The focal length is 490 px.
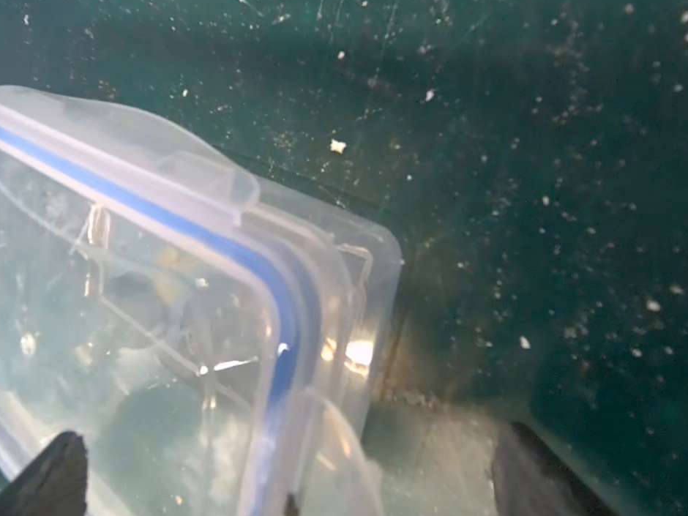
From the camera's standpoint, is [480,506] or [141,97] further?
[141,97]

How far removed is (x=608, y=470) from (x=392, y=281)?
5.4cm

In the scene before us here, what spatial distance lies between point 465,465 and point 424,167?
0.215 ft

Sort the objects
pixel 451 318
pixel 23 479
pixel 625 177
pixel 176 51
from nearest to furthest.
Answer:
pixel 23 479 → pixel 625 177 → pixel 451 318 → pixel 176 51

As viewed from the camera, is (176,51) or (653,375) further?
(176,51)

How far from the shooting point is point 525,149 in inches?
4.32

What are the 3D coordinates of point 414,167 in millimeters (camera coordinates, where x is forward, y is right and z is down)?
(121, 16, -21)

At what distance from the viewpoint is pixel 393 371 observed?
0.132 metres

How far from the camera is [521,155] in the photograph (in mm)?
110

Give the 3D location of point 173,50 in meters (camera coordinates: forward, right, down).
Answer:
(0.151, -0.057, -0.064)

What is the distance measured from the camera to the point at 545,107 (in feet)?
0.350

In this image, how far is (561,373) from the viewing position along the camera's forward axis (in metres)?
0.114

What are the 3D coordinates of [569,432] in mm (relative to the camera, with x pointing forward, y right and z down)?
(116, 45, 33)

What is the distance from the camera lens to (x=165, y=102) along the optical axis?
0.511 ft

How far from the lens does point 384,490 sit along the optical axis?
0.139 meters

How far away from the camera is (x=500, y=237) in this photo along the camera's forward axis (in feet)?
0.377

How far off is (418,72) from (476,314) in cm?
5.4

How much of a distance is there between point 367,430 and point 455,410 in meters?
0.025

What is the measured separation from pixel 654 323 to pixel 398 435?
2.42 inches

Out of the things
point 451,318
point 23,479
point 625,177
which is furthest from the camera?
point 451,318

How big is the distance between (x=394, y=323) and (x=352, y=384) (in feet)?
0.062

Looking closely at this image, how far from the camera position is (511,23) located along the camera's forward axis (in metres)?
0.107
